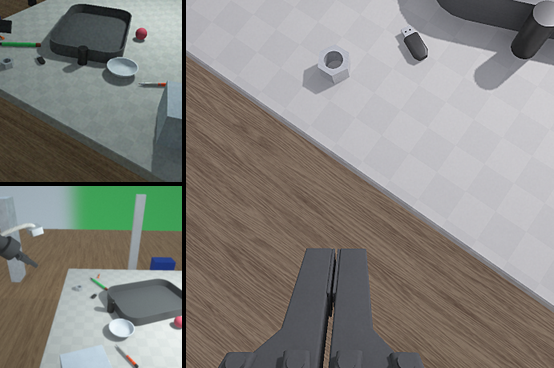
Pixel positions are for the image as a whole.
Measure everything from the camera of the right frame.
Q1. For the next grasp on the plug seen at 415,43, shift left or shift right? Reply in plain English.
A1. Pretty sure it's right.

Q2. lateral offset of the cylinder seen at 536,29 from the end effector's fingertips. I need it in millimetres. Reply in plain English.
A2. Best guess: 173 mm right.

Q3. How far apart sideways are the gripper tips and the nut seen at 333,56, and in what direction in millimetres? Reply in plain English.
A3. Approximately 25 mm left.

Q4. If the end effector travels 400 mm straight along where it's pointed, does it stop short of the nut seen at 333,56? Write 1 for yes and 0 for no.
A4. 0

